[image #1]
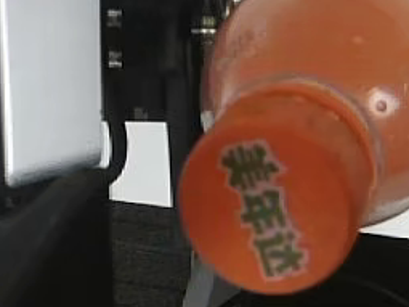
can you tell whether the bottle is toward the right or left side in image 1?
right
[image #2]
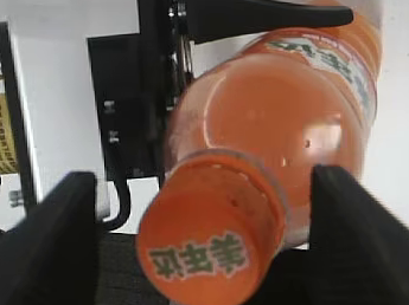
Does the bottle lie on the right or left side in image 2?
right
